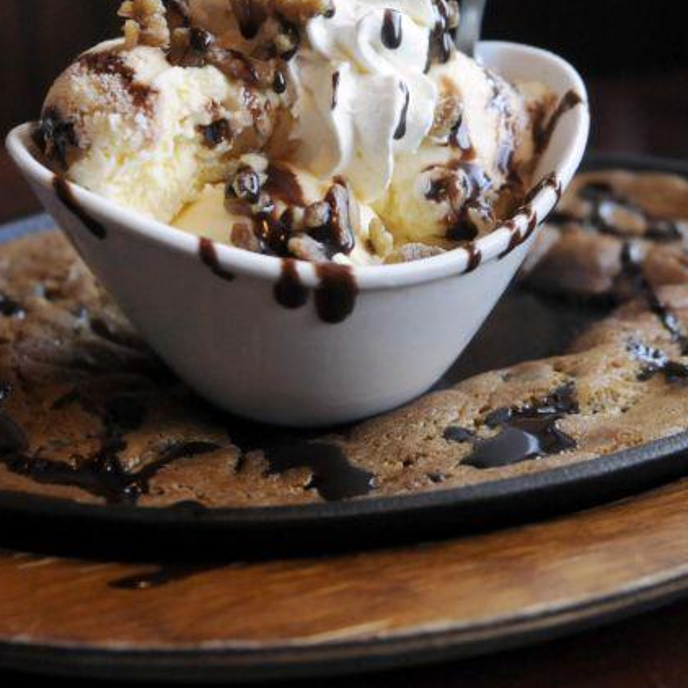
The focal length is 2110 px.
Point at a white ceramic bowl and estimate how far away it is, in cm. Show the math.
Location: (300, 339)
Opposite edges: (129, 315), (525, 251)
Span in the image = √((525 − 129)² + (315 − 251)²) = 401 px
Physical span ≈ 9.0 cm
Distance = focal length × physical span / span in the image = 2110 × 9.0 / 401 = 47.4 cm
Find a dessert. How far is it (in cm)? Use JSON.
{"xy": [514, 408], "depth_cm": 49.1}
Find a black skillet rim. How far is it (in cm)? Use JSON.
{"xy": [401, 504], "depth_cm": 42.7}
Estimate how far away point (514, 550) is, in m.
0.43
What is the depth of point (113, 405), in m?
0.50
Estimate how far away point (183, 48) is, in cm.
49.4
